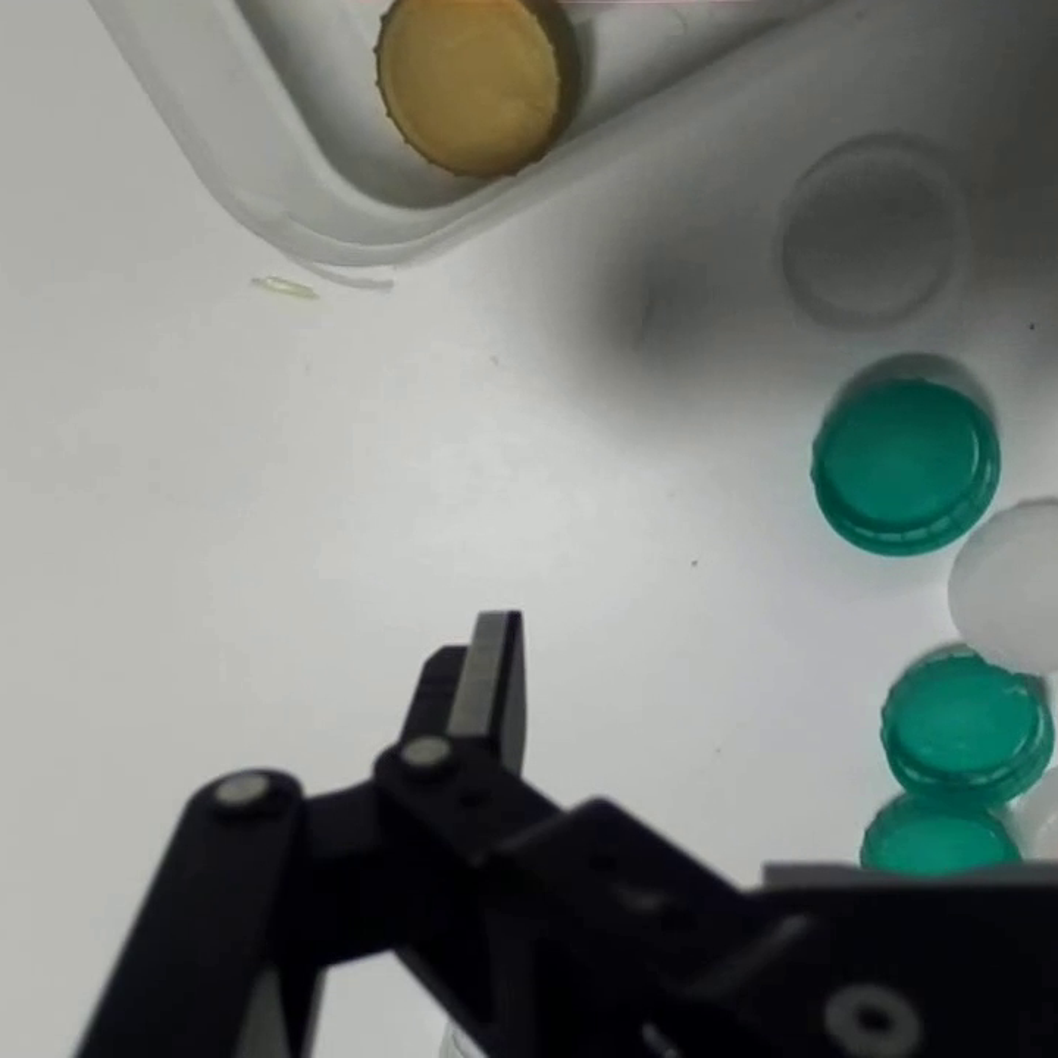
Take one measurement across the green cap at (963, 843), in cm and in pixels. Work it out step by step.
Physical size: about 3.7 cm
Endpoints: (867, 829), (1017, 851)
Size in pixels = sqrt((1017 - 867)^2 + (851 - 829)^2) = 152 px
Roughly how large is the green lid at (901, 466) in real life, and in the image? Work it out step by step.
Physical size: about 4.1 cm
Endpoints: (813, 466), (998, 466)
Size in pixels = 998 - 813 = 185 px
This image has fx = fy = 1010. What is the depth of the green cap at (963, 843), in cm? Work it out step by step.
Distance = focal length * physical size / size in pixels = 1010 * 3.7 / 152 = 24.6 cm
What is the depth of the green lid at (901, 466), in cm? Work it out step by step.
Distance = focal length * physical size / size in pixels = 1010 * 4.1 / 185 = 22.4 cm
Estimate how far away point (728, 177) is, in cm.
21.0
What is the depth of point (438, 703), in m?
0.130
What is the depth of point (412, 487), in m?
0.240
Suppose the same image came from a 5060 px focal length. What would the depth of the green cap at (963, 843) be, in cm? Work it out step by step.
Distance = focal length * physical size / size in pixels = 5060 * 3.7 / 152 = 123.2 cm
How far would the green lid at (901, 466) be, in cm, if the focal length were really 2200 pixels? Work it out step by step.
Distance = focal length * physical size / size in pixels = 2200 * 4.1 / 185 = 48.8 cm
